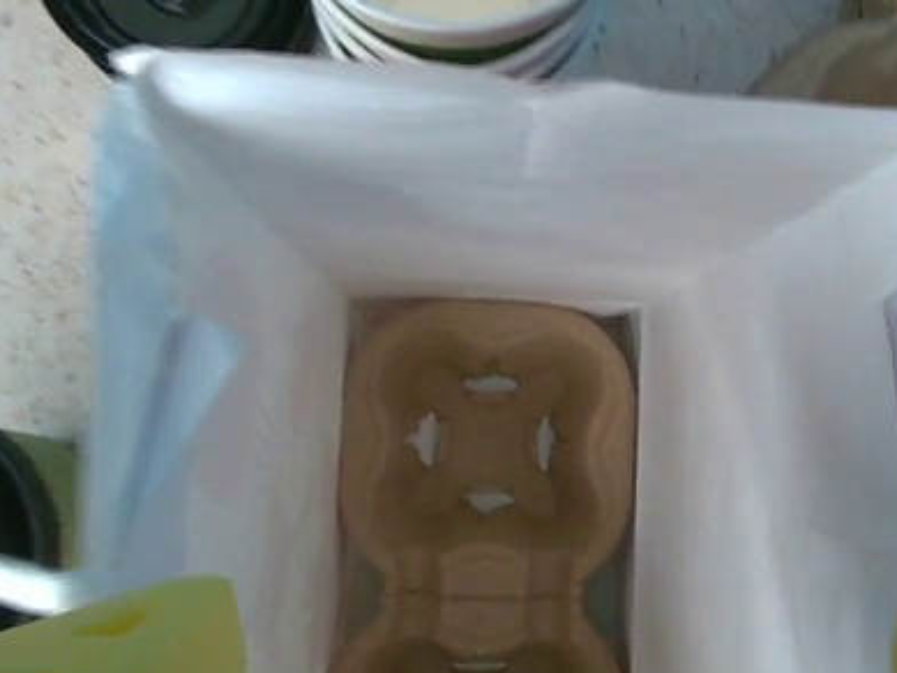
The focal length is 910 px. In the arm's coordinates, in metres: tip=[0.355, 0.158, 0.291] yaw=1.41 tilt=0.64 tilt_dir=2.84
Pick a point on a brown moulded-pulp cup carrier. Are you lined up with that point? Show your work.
Brown moulded-pulp cup carrier: pixel (485, 531)
Going straight down, the gripper lands at: (498, 495)
Gap right in the picture ≈ -0.005 m
Gap up in the picture ≈ -0.012 m
Picture right, in the arm's axes = (cos(yaw), sin(yaw)) = (cos(1.41), sin(1.41)) = (0.160, 0.987)
Picture up, in the arm's axes = (-sin(yaw), cos(yaw)) = (-0.987, 0.160)
Move = gap right × picture right + gap up × picture up = -0.005 × (0.160, 0.987) + (-0.012) × (-0.987, 0.160) = (0.011, -0.007) m
Target = tip + move = (0.355, 0.158) + (0.011, -0.007) = (0.366, 0.151) m
Distance to move = √(0.011² + (-0.007)²) = 0.013 m
Lined up (within 0.02 m)? 0.013 < 0.02, so yes
